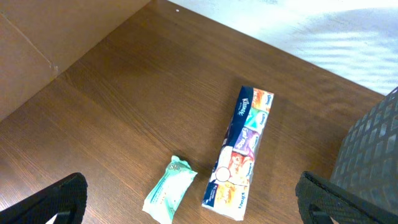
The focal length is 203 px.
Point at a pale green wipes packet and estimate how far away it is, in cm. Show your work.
Pixel: (169, 198)
Edges: (157, 183), (183, 197)
Size in pixels = √((183 - 157)² + (197 - 183)²) = 30 px
Physical size ≈ 5.7 cm
Distance = focal length · physical size / size in pixels = 203 · 5.7 / 30 = 38.6 cm
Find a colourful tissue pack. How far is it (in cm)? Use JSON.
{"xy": [239, 152], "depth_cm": 38.1}
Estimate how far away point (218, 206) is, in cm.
34.6
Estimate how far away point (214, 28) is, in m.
0.630
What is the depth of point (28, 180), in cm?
42.4
